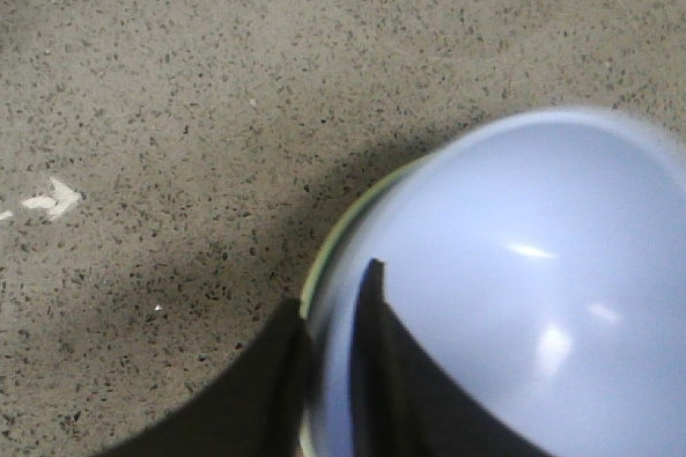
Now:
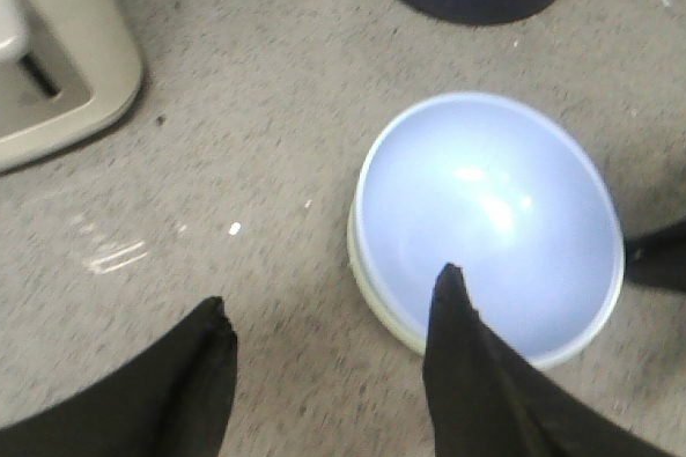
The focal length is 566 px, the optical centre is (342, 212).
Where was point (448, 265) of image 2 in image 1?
moved
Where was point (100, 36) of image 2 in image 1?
out of view
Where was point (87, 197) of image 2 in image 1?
out of view
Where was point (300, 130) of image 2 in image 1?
[224, 109]
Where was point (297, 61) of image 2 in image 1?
out of view
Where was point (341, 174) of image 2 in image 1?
[287, 186]
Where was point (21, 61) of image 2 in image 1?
out of view
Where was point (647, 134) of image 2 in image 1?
out of view
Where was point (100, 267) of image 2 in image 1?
out of view
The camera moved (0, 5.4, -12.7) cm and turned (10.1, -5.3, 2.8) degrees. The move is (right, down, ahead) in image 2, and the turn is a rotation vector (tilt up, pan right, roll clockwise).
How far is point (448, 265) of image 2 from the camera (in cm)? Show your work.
Same point in image 1: it moved, so can't triangulate
Depth ~ 12.6 cm
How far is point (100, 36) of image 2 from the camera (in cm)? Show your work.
Same point in image 1: out of view, so can't triangulate
Depth ~ 29.0 cm
